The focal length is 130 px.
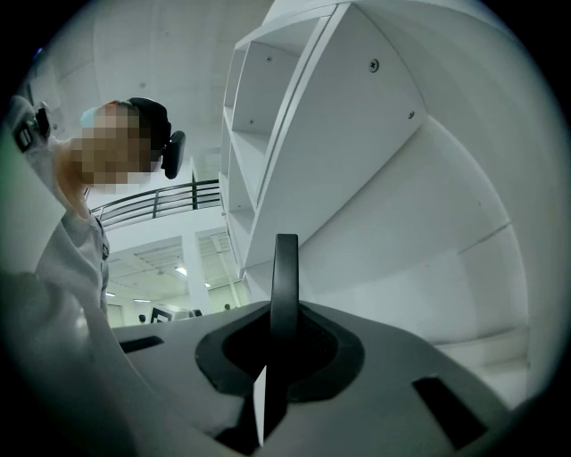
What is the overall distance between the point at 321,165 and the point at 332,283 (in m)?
0.418

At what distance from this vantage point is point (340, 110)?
109 millimetres

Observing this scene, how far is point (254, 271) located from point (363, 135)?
560 mm

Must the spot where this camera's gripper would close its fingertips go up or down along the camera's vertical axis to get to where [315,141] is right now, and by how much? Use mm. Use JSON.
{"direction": "up", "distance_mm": 159}

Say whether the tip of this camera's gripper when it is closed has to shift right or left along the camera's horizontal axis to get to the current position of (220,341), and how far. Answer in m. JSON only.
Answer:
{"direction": "left", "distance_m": 0.025}

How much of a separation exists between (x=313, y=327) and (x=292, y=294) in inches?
1.09

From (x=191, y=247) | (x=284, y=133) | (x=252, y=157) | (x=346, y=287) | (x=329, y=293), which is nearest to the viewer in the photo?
(x=284, y=133)

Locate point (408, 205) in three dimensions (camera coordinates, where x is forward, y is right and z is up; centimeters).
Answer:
(21.4, 24.3, 5.2)

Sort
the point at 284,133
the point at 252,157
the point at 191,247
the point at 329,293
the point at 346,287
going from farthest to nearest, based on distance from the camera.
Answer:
1. the point at 191,247
2. the point at 329,293
3. the point at 346,287
4. the point at 252,157
5. the point at 284,133

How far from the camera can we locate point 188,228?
171.0 centimetres

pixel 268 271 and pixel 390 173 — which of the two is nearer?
pixel 390 173

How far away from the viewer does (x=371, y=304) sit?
1.084 ft

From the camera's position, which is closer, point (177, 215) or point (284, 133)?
point (284, 133)

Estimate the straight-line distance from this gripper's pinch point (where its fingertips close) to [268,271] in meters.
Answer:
0.482

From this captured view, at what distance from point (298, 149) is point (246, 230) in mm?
540

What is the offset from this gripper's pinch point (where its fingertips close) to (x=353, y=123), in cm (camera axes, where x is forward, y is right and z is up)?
(2.1, 8.8, 18.3)

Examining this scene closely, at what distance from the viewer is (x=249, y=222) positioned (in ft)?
2.160

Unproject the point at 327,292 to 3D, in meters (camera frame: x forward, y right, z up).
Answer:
(0.494, 0.162, -0.239)

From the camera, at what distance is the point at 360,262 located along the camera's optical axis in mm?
344

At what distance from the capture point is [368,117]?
12.3cm

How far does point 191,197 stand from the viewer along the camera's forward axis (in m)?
1.870

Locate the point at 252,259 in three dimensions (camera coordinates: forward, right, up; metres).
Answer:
(0.477, -0.123, -0.101)

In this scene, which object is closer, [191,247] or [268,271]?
[268,271]

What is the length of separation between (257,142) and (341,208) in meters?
0.297

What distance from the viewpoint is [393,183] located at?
227 millimetres

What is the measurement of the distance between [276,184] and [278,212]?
83mm

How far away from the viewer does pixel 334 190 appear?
258 mm
